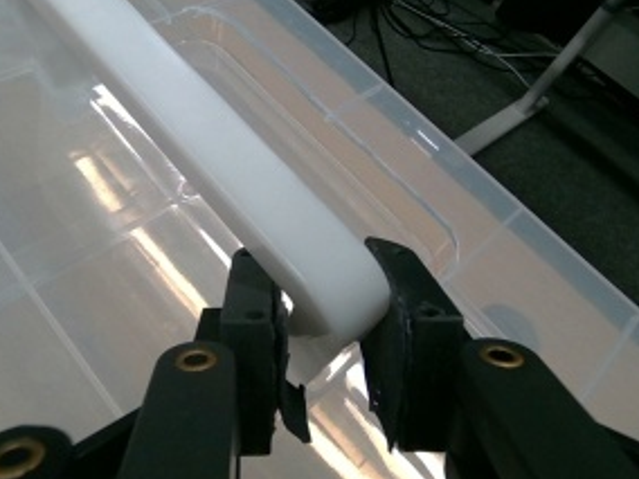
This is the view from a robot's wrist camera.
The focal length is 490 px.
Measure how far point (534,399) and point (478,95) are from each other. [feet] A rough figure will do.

6 feet

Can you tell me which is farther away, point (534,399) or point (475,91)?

point (475,91)

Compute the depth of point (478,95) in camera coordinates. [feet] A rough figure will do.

5 feet

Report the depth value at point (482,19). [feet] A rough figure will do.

6 feet

